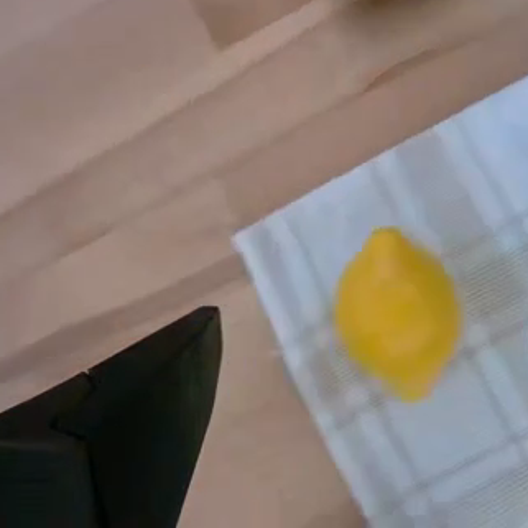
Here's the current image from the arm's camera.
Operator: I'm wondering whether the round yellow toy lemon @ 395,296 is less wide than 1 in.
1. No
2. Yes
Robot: 1. No
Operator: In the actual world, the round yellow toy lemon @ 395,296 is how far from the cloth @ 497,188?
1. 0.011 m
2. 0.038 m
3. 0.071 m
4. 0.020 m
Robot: 3. 0.071 m
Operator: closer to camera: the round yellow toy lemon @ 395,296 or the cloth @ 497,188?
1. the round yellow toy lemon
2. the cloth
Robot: 1. the round yellow toy lemon
